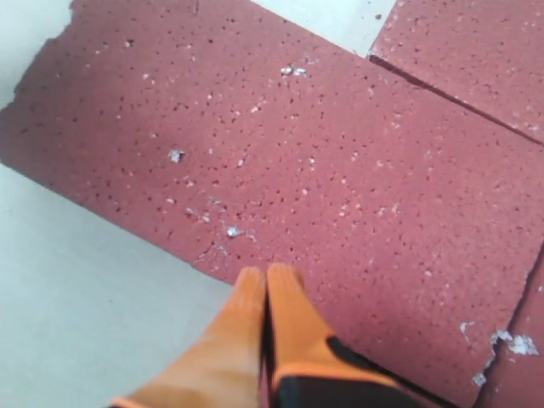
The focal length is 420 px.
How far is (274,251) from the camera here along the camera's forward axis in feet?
0.58

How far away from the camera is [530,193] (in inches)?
7.42

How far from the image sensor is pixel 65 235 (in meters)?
0.22

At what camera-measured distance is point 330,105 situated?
18.8cm

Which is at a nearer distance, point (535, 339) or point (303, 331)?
point (303, 331)

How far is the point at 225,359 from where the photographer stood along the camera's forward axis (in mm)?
72

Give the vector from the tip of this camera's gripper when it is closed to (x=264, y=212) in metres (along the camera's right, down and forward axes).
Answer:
(-0.002, -0.021, 0.059)

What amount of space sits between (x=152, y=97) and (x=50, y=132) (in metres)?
0.05

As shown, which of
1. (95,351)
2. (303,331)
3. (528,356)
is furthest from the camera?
(95,351)

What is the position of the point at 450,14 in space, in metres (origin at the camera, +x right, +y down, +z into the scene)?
(0.085, -0.082, 0.201)

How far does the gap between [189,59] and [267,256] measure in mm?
94

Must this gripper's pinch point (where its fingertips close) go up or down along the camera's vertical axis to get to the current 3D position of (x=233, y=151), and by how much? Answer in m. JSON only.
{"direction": "up", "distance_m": 0.048}

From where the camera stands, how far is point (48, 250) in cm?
22.2

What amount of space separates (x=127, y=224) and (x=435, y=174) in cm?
13.6

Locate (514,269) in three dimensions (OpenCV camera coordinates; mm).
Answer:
(106, 35, 183)

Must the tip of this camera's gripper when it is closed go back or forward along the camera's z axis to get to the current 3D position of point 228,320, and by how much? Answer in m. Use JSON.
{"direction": "back", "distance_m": 0.034}

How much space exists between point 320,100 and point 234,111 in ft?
0.13

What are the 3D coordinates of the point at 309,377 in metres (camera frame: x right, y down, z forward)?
(0.006, 0.030, 0.067)

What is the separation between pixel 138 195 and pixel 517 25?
192mm

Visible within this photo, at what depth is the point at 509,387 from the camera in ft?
0.58

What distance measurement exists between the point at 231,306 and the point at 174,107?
0.12m

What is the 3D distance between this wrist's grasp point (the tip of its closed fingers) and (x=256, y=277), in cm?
1.6

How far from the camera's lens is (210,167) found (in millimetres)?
181

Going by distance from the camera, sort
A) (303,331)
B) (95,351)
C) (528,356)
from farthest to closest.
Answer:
(95,351) → (528,356) → (303,331)

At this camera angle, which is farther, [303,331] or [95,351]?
[95,351]

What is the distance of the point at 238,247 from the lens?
17.7cm

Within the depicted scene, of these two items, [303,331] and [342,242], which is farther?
[342,242]
